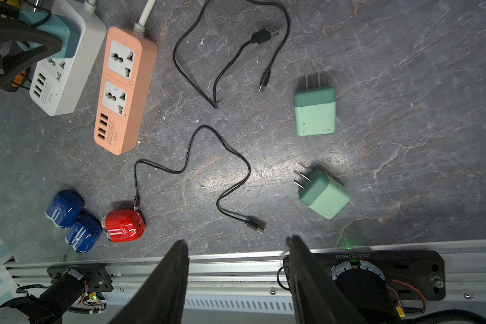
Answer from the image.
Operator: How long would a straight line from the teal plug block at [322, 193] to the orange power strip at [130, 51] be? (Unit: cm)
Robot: 28.3 centimetres
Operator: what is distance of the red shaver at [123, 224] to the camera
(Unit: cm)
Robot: 33.3 centimetres
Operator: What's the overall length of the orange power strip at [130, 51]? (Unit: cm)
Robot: 15.8 centimetres
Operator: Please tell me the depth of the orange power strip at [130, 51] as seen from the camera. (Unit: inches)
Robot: 9.3 inches
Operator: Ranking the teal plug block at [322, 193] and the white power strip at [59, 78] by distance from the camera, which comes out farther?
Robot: the white power strip
